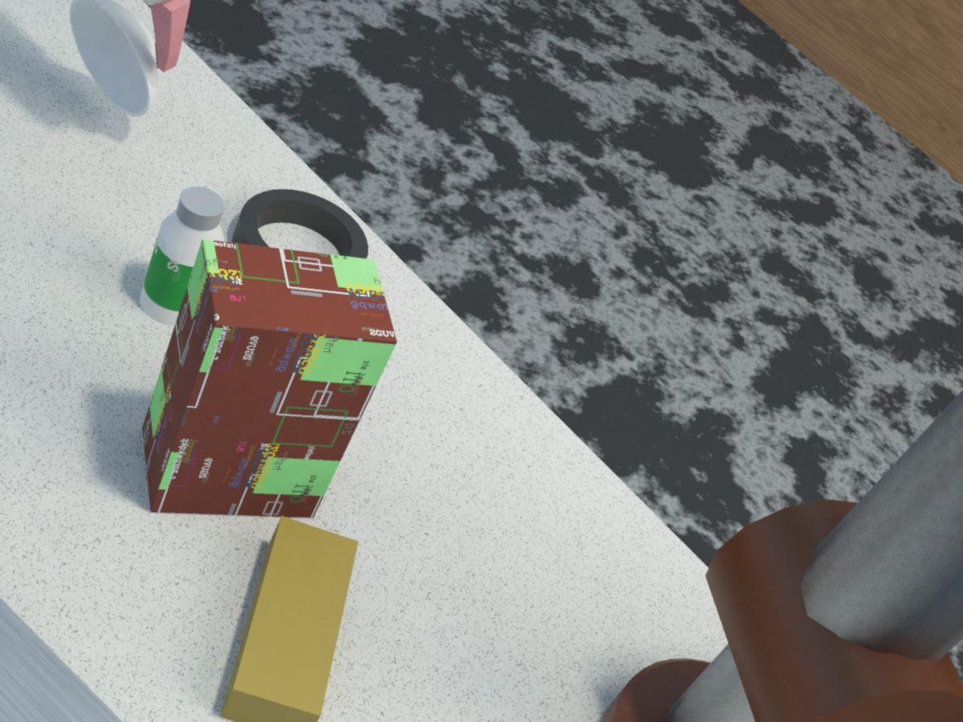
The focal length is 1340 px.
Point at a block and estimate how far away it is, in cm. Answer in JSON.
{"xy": [291, 626], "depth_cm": 77.5}
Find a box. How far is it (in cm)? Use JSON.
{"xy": [264, 380], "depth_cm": 76.5}
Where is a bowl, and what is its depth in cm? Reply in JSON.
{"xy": [116, 53], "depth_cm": 106.6}
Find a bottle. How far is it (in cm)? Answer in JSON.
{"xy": [180, 252], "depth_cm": 90.2}
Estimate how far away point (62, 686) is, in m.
0.716
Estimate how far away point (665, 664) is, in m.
0.855
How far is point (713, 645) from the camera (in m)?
0.930
